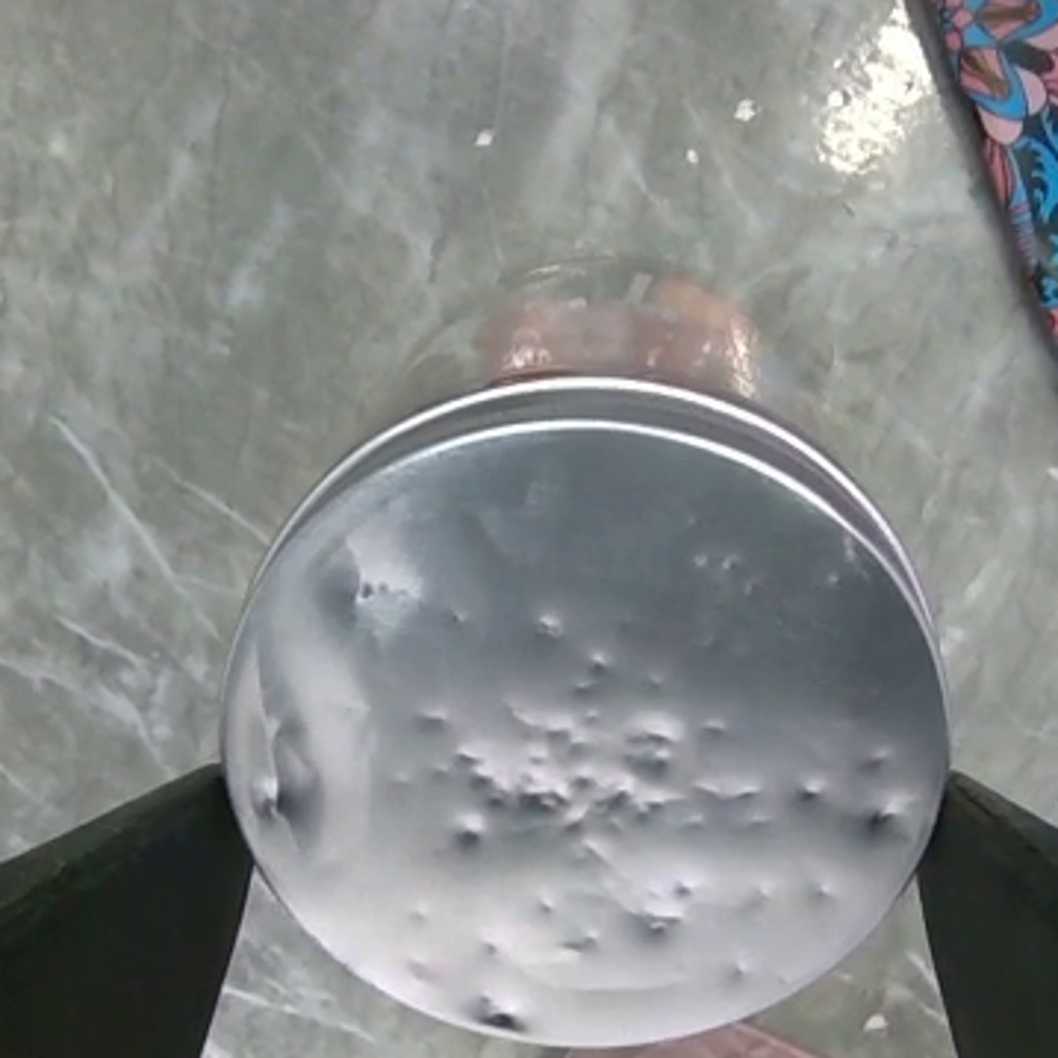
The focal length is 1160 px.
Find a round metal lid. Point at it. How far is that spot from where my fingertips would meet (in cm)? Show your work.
Where the fingertips would meet: at (577, 798), depth ≈ 14.9 cm
Round metal lid: at (584, 735), depth ≈ 13.1 cm
Forward = object depth - fingertip depth = 13.1 - 14.9 = -1.8 cm
Right of the fingertips ≈ 0.2 cm
Down from the fingertips ≈ -0.9 cm
Straight-line distance = sqrt(forward^2 + right^2 + down^2) = sqrt((-1.8)^2 + 0.2^2 + (-0.9)^2) = 2.0 cm
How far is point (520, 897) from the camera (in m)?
0.140
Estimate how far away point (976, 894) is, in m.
0.124
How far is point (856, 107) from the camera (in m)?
0.194
